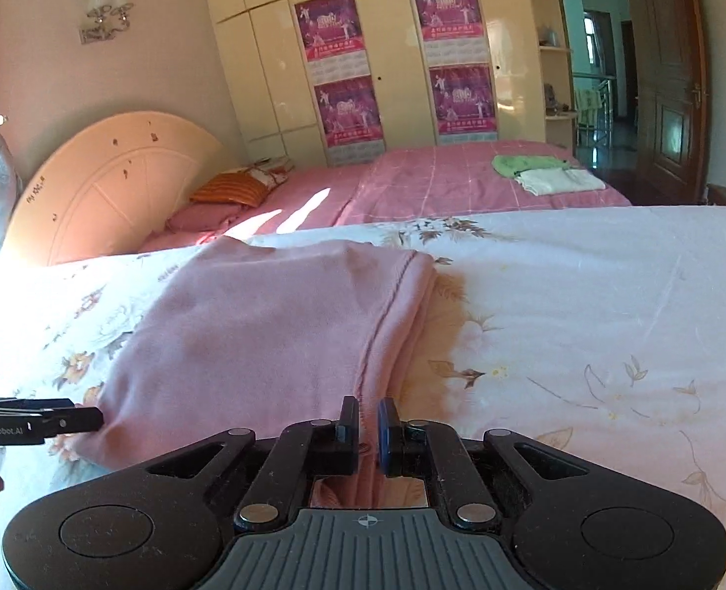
| white cloth (x, y) | [556, 181] |
| green cloth (x, y) | [527, 165] |
